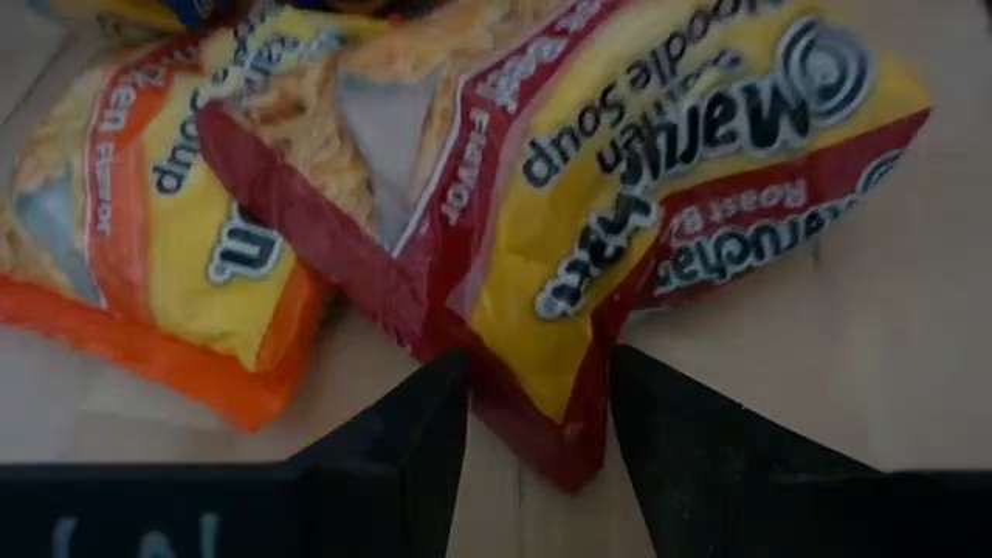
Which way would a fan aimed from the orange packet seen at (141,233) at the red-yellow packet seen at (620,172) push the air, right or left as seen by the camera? right
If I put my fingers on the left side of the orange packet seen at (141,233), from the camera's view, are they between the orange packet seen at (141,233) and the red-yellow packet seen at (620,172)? no
